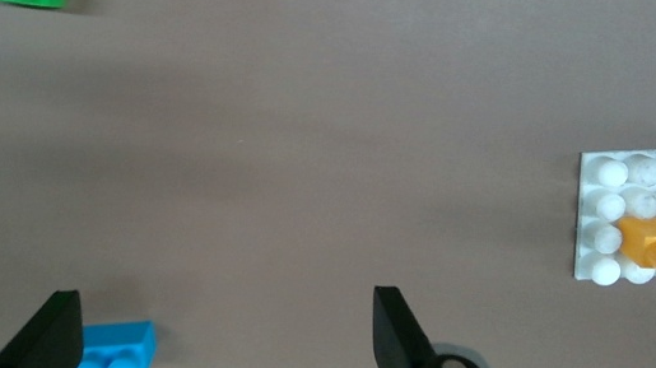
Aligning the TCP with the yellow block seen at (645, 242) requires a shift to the right.
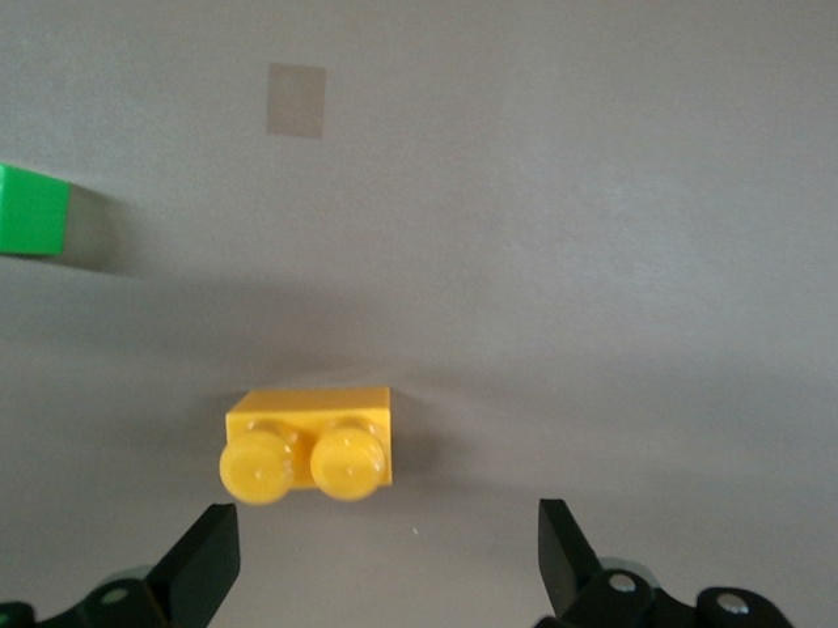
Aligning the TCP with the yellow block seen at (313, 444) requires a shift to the left.
